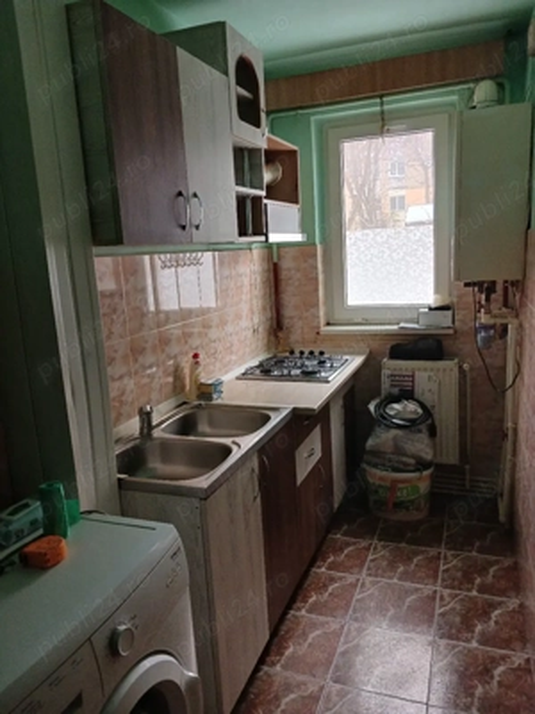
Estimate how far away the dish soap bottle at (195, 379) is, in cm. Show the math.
Edge pixels: (195, 352), (192, 401)
Physical size ≈ 22.2 cm
Apparent size = √((195 - 192)² + (401 - 352)²) = 49 px
Focal length ≈ 560 px
Depth = focal length × physical size / apparent size = 560 × 22.2 / 49 = 253.7 cm
